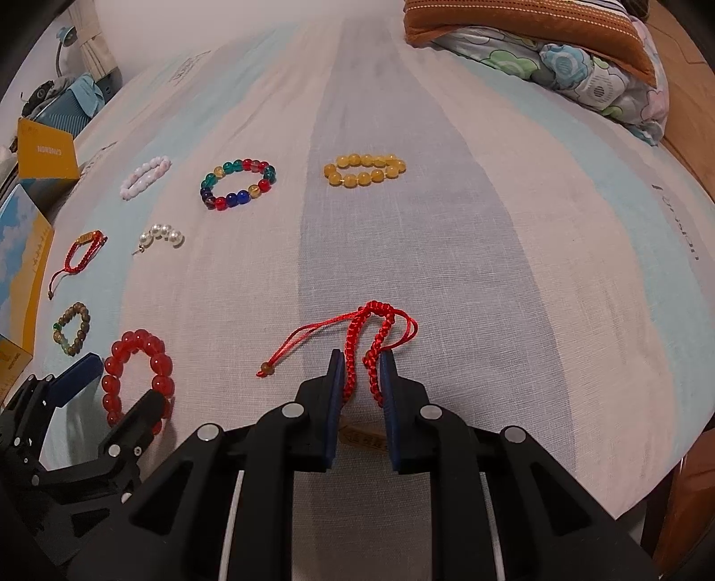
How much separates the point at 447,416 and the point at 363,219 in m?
0.14

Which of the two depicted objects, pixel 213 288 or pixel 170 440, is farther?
pixel 213 288

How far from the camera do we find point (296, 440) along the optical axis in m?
0.07

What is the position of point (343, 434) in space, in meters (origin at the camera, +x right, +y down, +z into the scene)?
(-0.010, 0.065, 0.114)

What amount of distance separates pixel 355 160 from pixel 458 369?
170 millimetres

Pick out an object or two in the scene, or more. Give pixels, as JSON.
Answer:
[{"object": "red cord bracelet", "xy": [380, 313]}]

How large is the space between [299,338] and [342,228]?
0.08m

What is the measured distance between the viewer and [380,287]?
154 millimetres

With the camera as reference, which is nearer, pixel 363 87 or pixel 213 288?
pixel 213 288

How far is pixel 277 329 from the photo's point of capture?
0.468 ft

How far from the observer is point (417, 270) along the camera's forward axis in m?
0.16

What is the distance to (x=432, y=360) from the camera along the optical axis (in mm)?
135

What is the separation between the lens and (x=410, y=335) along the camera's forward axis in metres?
0.14

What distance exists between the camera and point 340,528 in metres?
0.10

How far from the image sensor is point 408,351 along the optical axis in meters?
0.14

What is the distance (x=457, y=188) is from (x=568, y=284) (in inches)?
4.34

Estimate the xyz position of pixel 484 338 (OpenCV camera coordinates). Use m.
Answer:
(0.065, 0.025, 0.139)

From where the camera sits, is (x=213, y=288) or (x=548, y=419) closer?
(x=548, y=419)
